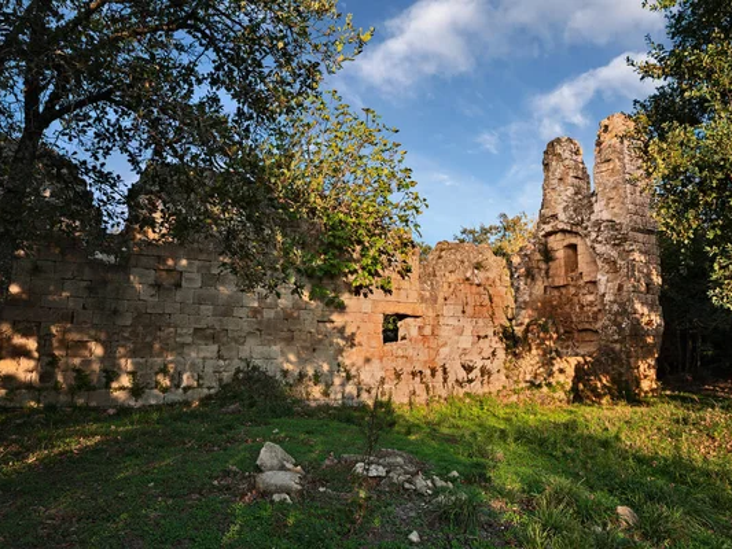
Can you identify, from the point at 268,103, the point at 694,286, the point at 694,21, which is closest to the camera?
the point at 268,103

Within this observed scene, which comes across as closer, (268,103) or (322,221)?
(268,103)

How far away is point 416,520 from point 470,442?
14.2 feet

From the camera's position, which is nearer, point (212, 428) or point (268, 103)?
point (268, 103)

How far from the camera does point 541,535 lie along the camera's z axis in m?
4.86

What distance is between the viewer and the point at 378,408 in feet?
40.0

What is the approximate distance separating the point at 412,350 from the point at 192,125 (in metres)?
8.99

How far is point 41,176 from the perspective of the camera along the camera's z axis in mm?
7481

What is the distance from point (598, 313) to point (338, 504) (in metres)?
13.0

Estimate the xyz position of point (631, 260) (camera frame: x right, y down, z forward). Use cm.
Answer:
(776, -42, 1568)

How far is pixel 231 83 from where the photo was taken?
24.2 ft

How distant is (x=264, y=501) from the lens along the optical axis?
17.4ft

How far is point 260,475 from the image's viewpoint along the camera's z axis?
18.8 ft

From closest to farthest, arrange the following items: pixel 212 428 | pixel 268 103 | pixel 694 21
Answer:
pixel 268 103
pixel 212 428
pixel 694 21

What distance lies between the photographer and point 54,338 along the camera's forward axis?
33.2 ft

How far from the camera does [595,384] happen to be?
15.4 metres

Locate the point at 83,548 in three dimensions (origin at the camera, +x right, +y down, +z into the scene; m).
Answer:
(-2.32, 2.24, 4.50)

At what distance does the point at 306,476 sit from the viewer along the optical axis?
6088 mm

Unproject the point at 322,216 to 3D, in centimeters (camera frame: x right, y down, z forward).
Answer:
(-85, -114, 1060)

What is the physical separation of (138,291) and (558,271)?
12.4 metres

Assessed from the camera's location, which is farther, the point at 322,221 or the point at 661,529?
the point at 322,221

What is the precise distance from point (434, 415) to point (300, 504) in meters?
7.38

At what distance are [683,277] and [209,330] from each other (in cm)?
1988
